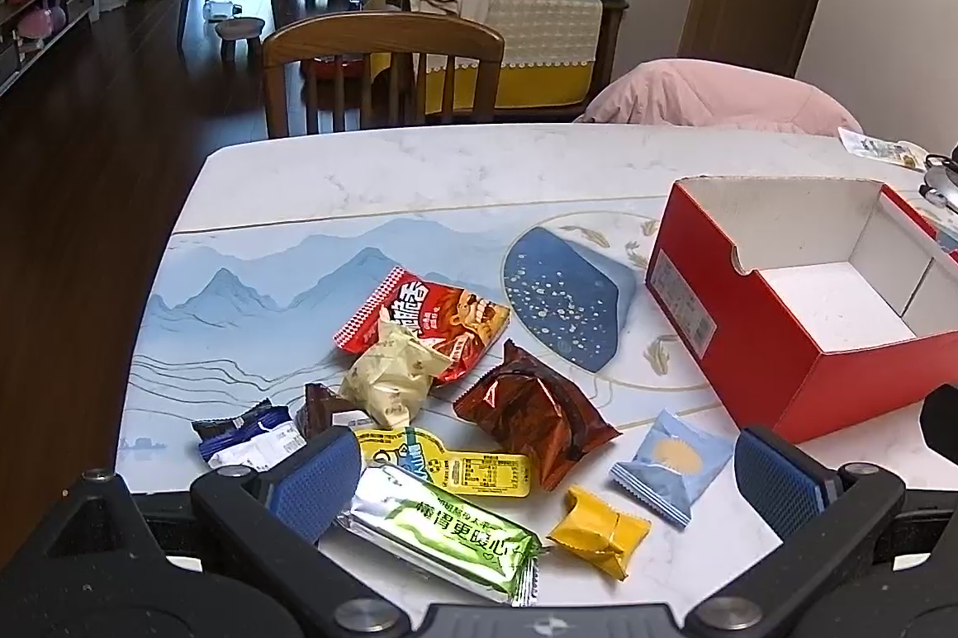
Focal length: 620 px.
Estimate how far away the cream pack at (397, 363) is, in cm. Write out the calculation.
Physical size ≈ 5.7 cm
Edges: (365, 411), (416, 337)
Size in pixels = sqrt((416 - 365)^2 + (411 - 337)^2) = 90 px
Depth = focal length * physical size / size in pixels = 620 * 5.7 / 90 = 39.3 cm
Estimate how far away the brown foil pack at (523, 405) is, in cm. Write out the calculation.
Physical size ≈ 7.9 cm
Edges: (486, 373), (583, 458)
Size in pixels = sqrt((583 - 486)^2 + (458 - 373)^2) = 129 px
Depth = focal length * physical size / size in pixels = 620 * 7.9 / 129 = 38.0 cm
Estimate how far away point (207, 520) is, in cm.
8.0
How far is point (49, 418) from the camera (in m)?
1.051
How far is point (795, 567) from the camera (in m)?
0.068
